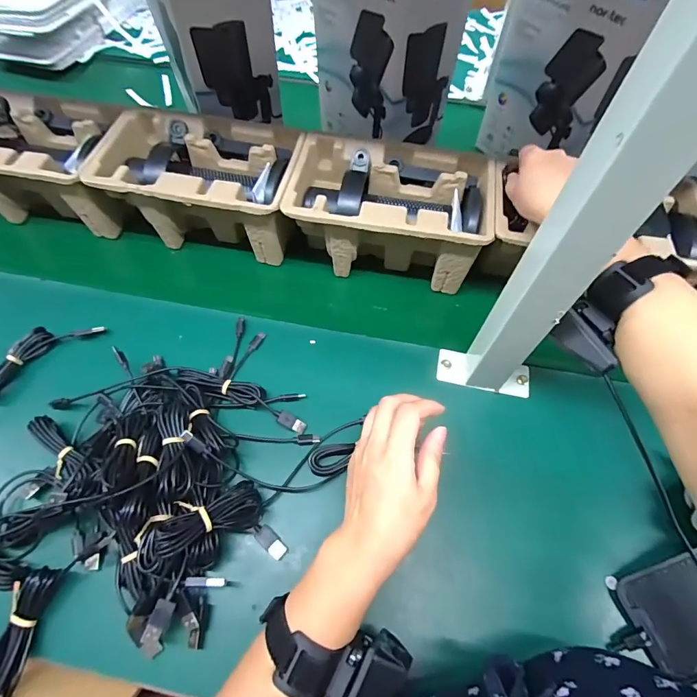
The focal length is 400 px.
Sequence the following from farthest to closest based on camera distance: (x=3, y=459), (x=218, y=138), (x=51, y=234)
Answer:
(x=51, y=234)
(x=218, y=138)
(x=3, y=459)

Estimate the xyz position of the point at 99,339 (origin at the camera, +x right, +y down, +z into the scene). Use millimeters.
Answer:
(-284, -10, 460)

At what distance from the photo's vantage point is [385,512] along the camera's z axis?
11.23 inches

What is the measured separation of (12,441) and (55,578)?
0.160m

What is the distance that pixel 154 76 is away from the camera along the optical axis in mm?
736

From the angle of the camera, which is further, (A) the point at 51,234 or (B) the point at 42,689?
(A) the point at 51,234

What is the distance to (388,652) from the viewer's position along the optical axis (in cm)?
27.7

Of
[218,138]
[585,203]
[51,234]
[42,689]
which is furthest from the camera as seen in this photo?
[51,234]

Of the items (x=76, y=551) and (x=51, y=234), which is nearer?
(x=76, y=551)

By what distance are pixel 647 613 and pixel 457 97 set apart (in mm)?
766

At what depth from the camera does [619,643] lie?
332 mm

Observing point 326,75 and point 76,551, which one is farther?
point 326,75

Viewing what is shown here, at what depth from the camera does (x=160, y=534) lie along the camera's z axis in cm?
31.3

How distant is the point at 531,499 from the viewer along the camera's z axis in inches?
16.39

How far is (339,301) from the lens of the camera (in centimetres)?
51.2

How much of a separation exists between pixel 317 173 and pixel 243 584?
0.456 m

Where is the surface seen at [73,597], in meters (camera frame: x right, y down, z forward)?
(-0.233, 0.211, 0.342)

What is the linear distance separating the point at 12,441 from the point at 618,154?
560mm

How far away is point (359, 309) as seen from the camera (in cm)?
50.4

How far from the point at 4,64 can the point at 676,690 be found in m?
1.174

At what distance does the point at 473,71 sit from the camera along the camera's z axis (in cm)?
73.8

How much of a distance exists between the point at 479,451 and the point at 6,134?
0.714 metres

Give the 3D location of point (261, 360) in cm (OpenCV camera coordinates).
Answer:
(-9.7, 1.3, 45.0)
